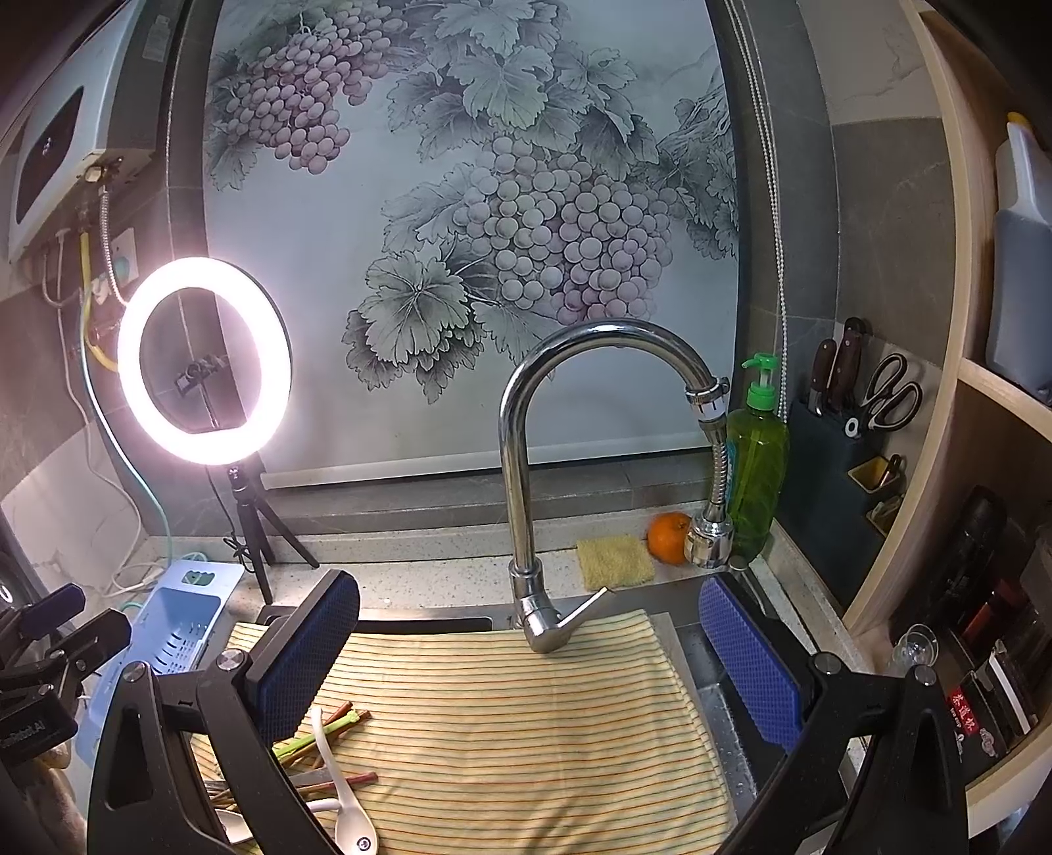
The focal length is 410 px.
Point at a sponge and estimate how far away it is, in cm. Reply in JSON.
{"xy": [615, 562], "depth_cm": 50.0}
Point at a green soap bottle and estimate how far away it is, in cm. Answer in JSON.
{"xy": [757, 437], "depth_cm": 41.2}
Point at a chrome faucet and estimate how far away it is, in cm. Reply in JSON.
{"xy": [546, 627], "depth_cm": 36.9}
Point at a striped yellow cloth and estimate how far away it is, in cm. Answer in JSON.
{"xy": [494, 746], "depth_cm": 28.9}
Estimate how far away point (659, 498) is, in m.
0.555
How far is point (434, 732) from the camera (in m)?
0.302
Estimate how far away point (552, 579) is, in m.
0.518
